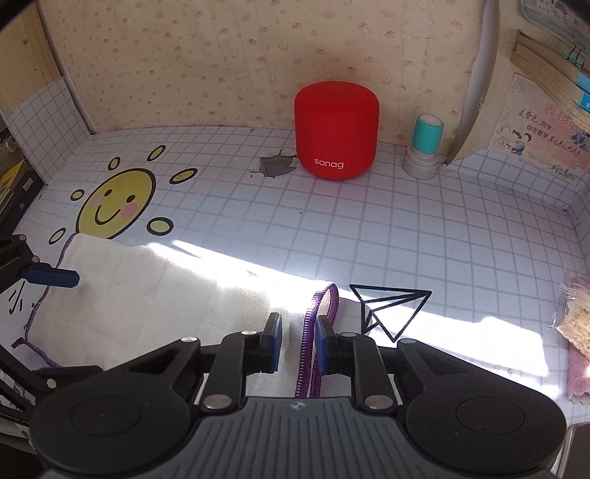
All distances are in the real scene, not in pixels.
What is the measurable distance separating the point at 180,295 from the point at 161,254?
4.7 centimetres

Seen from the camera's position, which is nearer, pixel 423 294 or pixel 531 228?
pixel 423 294

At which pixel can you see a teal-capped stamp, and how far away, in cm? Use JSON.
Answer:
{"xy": [424, 147], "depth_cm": 22.5}

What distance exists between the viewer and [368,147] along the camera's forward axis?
22.5 centimetres

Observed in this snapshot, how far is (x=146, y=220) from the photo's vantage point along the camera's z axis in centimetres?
24.6

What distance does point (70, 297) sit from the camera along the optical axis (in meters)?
0.195

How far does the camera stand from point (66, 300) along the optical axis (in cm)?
19.3

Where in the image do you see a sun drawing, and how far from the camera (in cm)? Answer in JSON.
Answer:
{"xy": [114, 203], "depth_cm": 26.5}

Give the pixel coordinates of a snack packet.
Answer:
(575,313)

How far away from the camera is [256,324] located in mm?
175

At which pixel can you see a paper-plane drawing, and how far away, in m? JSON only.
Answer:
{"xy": [391, 310], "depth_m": 0.183}

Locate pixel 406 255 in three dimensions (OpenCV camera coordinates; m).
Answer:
(0.086, -0.001, 0.206)

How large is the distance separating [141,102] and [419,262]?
418 millimetres

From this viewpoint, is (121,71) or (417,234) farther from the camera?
(121,71)

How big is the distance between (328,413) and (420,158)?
0.250 m

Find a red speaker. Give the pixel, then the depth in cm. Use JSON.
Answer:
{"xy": [336, 131], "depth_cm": 20.7}

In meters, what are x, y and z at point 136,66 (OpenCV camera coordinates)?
(-0.217, -0.256, 0.256)

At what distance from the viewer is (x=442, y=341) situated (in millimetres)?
166

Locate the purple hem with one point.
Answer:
[312, 324]

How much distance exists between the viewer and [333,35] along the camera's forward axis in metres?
0.192

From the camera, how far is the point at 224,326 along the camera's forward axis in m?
0.181

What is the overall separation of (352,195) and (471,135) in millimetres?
143

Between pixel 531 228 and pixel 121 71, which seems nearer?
pixel 531 228
